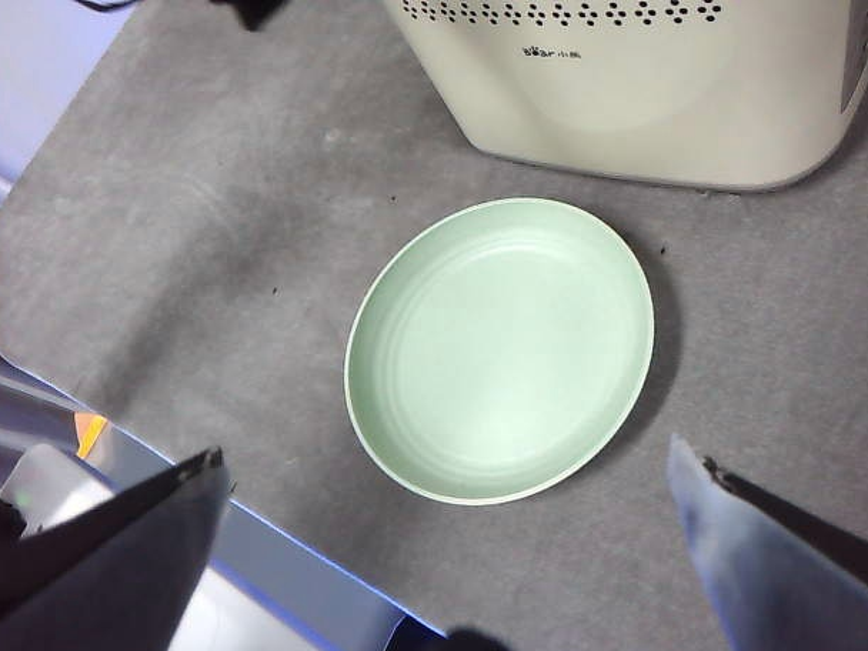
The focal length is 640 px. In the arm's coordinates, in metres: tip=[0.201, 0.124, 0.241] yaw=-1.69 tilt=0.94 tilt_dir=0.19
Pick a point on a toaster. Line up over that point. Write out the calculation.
Toaster: at (708, 93)
Spot straight below the gripper: (628, 605)
Gap right in the picture ≈ 0.079 m
Gap up in the picture ≈ 0.208 m
Picture right, in the arm's axes = (cos(yaw), sin(yaw)) = (cos(-1.69), sin(-1.69)) = (-0.119, -0.993)
Picture up, in the arm's axes = (-sin(yaw), cos(yaw)) = (0.993, -0.119)
Move = gap right * picture right + gap up * picture up = 0.079 * (-0.119, -0.993) + 0.208 * (0.993, -0.119) = (0.197, -0.103) m
New position = tip + move = (0.201, 0.124) + (0.197, -0.103) = (0.398, 0.021) m
Distance to move = sqrt(0.197^2 + (-0.103)^2) = 0.222 m
Lined up before moving (within 0.02 m)? 0.222 >= 0.02, so no
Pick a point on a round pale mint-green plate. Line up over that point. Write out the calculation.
Round pale mint-green plate: at (503, 336)
Spot straight below the gripper: (628, 605)
Gap right in the picture ≈ -0.056 m
Gap up in the picture ≈ 0.157 m
Picture right, in the arm's axes = (cos(yaw), sin(yaw)) = (cos(-1.69), sin(-1.69)) = (-0.119, -0.993)
Picture up, in the arm's axes = (-sin(yaw), cos(yaw)) = (0.993, -0.119)
Move = gap right * picture right + gap up * picture up = -0.056 * (-0.119, -0.993) + 0.157 * (0.993, -0.119) = (0.163, 0.037) m
New position = tip + move = (0.201, 0.124) + (0.163, 0.037) = (0.364, 0.161) m
Distance to move = sqrt(0.163^2 + 0.037^2) = 0.167 m
Lined up before moving (within 0.02 m)? 0.167 >= 0.02, so no
